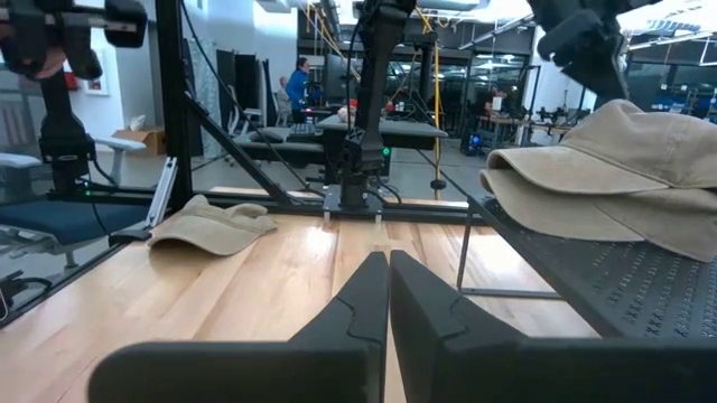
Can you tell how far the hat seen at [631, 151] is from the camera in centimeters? That's 33 centimeters.
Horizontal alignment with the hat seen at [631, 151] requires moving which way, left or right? It's right for the hat seen at [631, 151].
